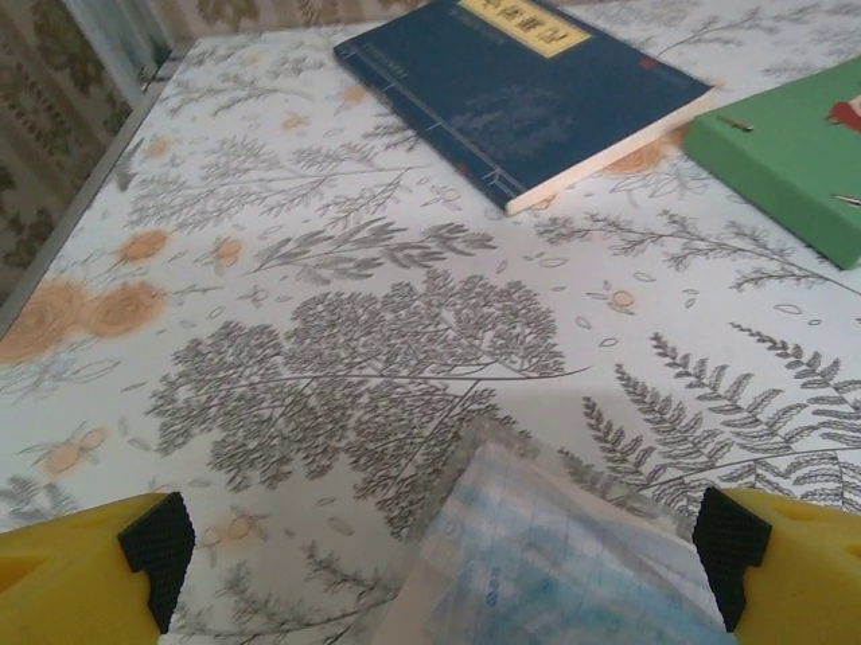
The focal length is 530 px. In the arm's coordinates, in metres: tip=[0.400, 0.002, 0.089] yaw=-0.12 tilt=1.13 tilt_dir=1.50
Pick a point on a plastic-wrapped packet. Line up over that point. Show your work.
Plastic-wrapped packet: at (553, 571)
Spot straight below the gripper: (468, 594)
Gap right in the image ≈ 0.024 m
Gap up in the image ≈ 0.005 m
Image right, in the arm's axes = (cos(yaw), sin(yaw)) = (cos(-0.12), sin(-0.12)) = (0.993, -0.120)
Image up, in the arm's axes = (-sin(yaw), cos(yaw)) = (0.120, 0.993)
Move = gap right × image right + gap up × image up = 0.024 × (0.993, -0.120) + 0.005 × (0.120, 0.993) = (0.024, 0.002) m
Target = tip + move = (0.400, 0.002) + (0.024, 0.002) = (0.424, 0.004) m
Length of the move = √(0.024² + 0.002²) = 0.024 m
Lined up already (within 0.02 m)? 0.024 ≥ 0.02, so no
